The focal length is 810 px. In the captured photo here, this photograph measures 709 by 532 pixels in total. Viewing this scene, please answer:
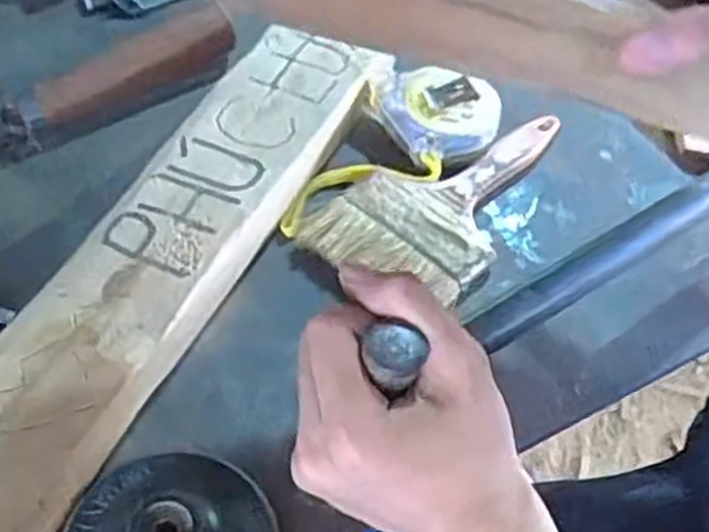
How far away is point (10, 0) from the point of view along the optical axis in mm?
572

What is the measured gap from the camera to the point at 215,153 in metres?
0.446

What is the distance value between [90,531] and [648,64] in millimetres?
293

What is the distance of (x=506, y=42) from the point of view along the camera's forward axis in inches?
12.72

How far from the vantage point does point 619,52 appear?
0.331 meters

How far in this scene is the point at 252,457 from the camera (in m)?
0.365

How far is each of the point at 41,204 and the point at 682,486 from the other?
384mm

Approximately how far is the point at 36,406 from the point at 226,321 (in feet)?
0.362

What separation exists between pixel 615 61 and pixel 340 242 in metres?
0.168

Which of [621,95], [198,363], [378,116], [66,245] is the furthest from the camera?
[378,116]

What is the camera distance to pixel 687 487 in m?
0.417

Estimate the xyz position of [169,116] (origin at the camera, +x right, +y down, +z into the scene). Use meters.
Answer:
(-0.116, -0.090, 0.515)

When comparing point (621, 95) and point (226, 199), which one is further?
point (226, 199)

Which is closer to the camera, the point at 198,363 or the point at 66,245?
the point at 198,363

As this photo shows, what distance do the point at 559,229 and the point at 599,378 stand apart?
4.08 inches

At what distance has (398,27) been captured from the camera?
0.306 metres

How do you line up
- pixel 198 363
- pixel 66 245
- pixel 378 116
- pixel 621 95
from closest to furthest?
pixel 621 95, pixel 198 363, pixel 66 245, pixel 378 116

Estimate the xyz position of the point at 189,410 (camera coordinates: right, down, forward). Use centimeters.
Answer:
(-7.9, 7.0, 37.9)

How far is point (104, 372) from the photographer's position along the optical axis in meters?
0.348

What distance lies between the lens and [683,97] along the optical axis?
13.57 inches

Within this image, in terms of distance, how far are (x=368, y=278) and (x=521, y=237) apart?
188 mm

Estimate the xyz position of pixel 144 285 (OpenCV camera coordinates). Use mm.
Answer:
(-101, 11, 386)

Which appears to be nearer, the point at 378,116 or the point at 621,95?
the point at 621,95
